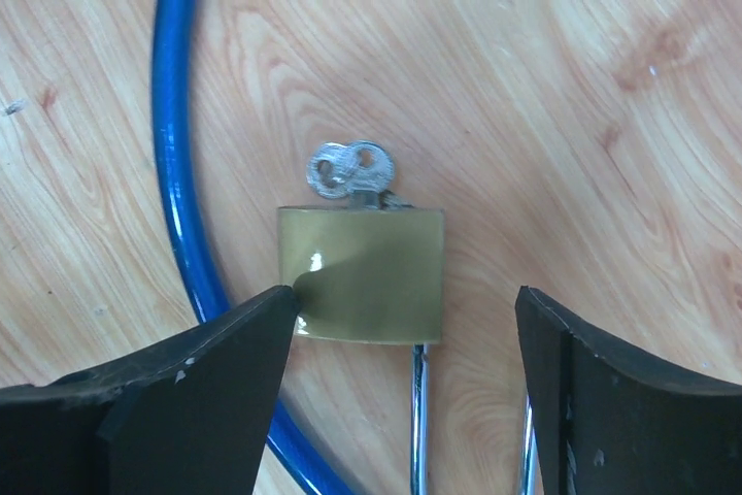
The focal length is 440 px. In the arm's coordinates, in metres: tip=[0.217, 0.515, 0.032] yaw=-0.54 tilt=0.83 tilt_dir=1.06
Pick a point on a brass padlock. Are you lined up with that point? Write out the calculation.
Brass padlock: pixel (362, 273)
Spot straight below the gripper: (399, 298)
Gap right in the picture ≈ -0.012 m
Gap up in the picture ≈ 0.008 m
Picture right, in the arm's axes = (cos(yaw), sin(yaw)) = (cos(-0.54), sin(-0.54)) = (0.858, -0.514)
Picture up, in the arm's axes = (-sin(yaw), cos(yaw)) = (0.514, 0.858)
Move = gap right × picture right + gap up × picture up = -0.012 × (0.858, -0.514) + 0.008 × (0.514, 0.858) = (-0.006, 0.013) m
New position = tip + move = (0.217, 0.515) + (-0.006, 0.013) = (0.211, 0.528) m
Distance to move = √((-0.006)² + 0.013²) = 0.014 m
Lined up (within 0.02 m)? 0.014 < 0.02, so yes
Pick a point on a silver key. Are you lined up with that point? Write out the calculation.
Silver key: pixel (351, 171)
Spot straight below the gripper: (399, 298)
Gap right in the picture ≈ -0.018 m
Gap up in the picture ≈ 0.043 m
Picture right, in the arm's axes = (cos(yaw), sin(yaw)) = (cos(-0.54), sin(-0.54)) = (0.858, -0.514)
Picture up, in the arm's axes = (-sin(yaw), cos(yaw)) = (0.514, 0.858)
Move = gap right × picture right + gap up × picture up = -0.018 × (0.858, -0.514) + 0.043 × (0.514, 0.858) = (0.007, 0.046) m
New position = tip + move = (0.217, 0.515) + (0.007, 0.046) = (0.224, 0.561) m
Distance to move = √(0.007² + 0.046²) = 0.047 m
Lined up (within 0.02 m)? 0.047 ≥ 0.02, so no
